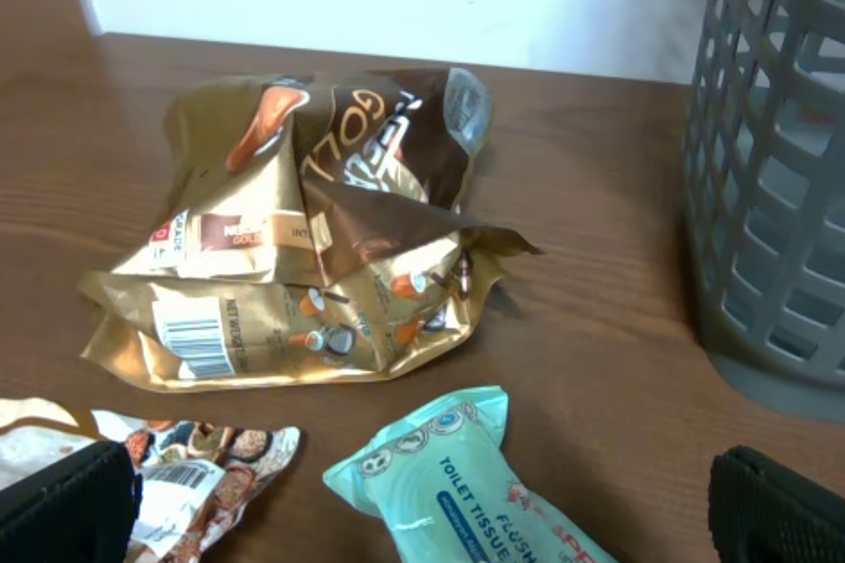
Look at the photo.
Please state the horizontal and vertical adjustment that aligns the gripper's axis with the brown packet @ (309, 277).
Left: 5.1 cm, down: 4.5 cm.
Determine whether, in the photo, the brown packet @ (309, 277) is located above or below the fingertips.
Above.
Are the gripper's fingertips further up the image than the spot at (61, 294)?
No.
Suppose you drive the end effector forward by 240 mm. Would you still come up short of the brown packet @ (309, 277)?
No.
